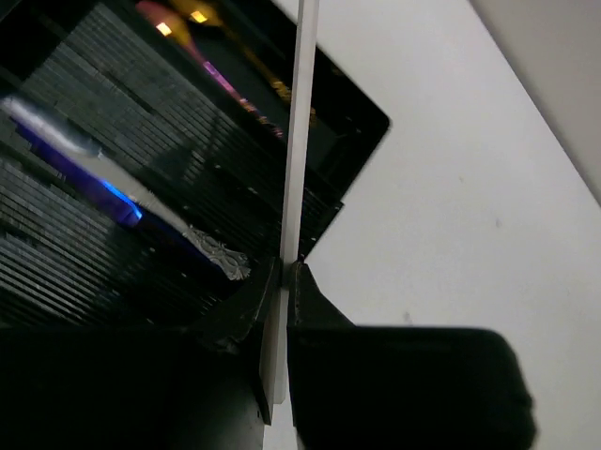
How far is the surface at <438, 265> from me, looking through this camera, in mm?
about 421 mm
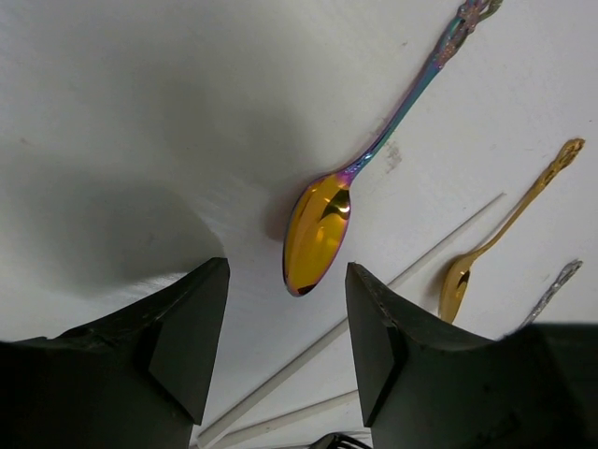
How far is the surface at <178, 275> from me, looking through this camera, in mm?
about 146 mm
